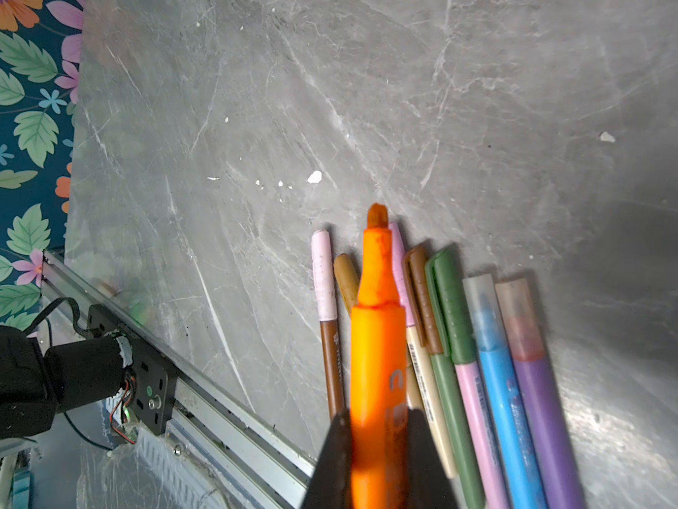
<question>What distance is the spot at pixel (81, 317) from the camera at?
A) 85.1 cm B) 51.2 cm</question>
<answer>B</answer>
<question>What distance is the spot at pixel (536, 228) from the camera at?
A) 11.3 cm B) 15.8 cm</question>
<answer>B</answer>
<question>What distance is the spot at pixel (137, 317) from the camera at?
A) 62.5 cm B) 92.9 cm C) 42.1 cm D) 28.3 cm</question>
<answer>C</answer>
<question>What distance is the spot at pixel (203, 488) from the camera at?
A) 156.3 cm B) 71.9 cm C) 33.1 cm D) 15.2 cm</question>
<answer>C</answer>
